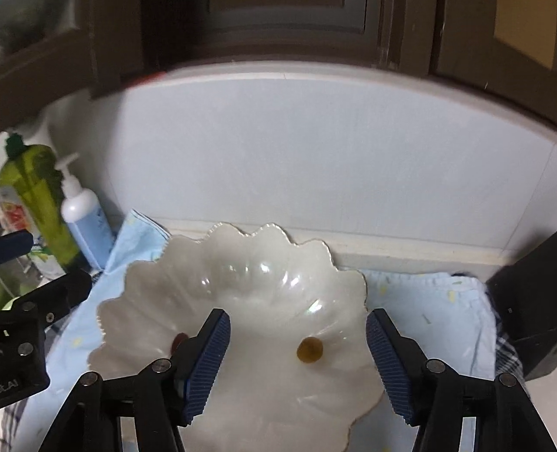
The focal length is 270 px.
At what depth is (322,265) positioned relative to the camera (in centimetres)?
29.2

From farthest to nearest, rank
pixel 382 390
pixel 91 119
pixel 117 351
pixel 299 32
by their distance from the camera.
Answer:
1. pixel 299 32
2. pixel 91 119
3. pixel 117 351
4. pixel 382 390

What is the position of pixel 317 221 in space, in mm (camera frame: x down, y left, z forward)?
(-5, -48, 325)

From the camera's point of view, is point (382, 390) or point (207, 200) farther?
point (207, 200)

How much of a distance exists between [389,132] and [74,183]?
0.39 m

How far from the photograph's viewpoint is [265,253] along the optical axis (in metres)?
0.32

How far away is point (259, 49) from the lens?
30.1 centimetres

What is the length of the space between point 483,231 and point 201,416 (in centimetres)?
40.9

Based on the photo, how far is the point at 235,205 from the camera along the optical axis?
1.077 ft

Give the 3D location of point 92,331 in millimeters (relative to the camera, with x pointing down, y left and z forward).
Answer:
(133, 248, 269)

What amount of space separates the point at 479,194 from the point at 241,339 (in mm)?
331

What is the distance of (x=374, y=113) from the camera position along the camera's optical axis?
0.23 meters

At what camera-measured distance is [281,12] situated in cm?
29.1

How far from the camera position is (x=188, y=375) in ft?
0.23

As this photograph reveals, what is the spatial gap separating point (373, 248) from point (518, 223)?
22.9 centimetres

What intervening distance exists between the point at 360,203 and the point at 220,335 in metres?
0.24

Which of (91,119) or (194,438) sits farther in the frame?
(91,119)

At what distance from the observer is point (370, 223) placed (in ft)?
1.03

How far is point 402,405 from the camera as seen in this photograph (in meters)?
0.06

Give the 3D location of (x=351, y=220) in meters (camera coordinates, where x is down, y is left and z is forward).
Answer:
(-0.008, -0.088, 0.317)

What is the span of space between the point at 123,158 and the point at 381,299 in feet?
1.24

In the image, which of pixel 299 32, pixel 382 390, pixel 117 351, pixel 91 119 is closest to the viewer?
pixel 382 390
